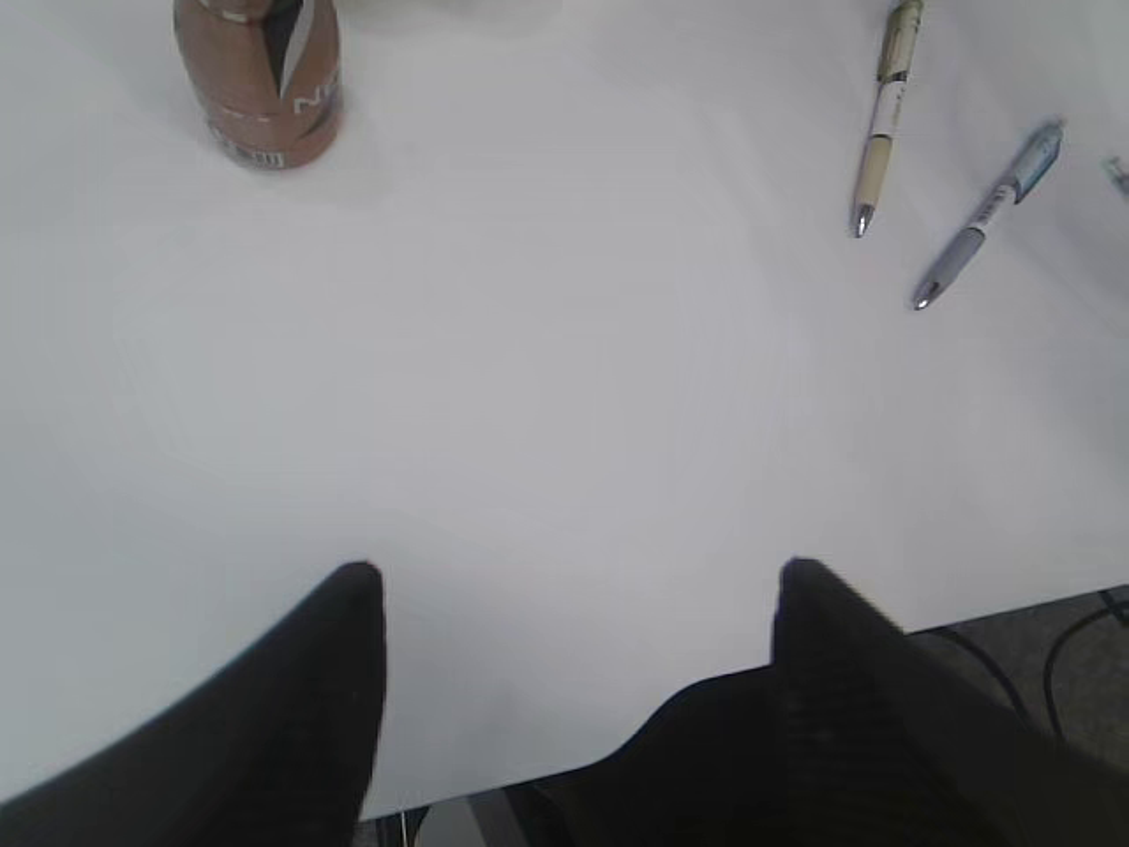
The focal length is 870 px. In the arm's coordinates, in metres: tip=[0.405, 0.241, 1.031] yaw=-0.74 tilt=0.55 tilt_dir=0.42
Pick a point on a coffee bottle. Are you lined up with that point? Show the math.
Coffee bottle: pixel (260, 57)
Spot straight below the gripper: (430, 544)
Gap right in the image ≈ -0.068 m
Gap up in the image ≈ 0.167 m
Image right, in the arm's axes = (cos(yaw), sin(yaw)) = (cos(-0.74), sin(-0.74)) = (0.738, -0.674)
Image up, in the arm's axes = (-sin(yaw), cos(yaw)) = (0.674, 0.738)
Move = gap right × image right + gap up × image up = -0.068 × (0.738, -0.674) + 0.167 × (0.674, 0.738) = (0.062, 0.169) m
New position = tip + move = (0.405, 0.241) + (0.062, 0.169) = (0.467, 0.410) m
Length of the move = √(0.062² + 0.169²) = 0.180 m
Lined up (within 0.02 m)? 0.180 ≥ 0.02, so no
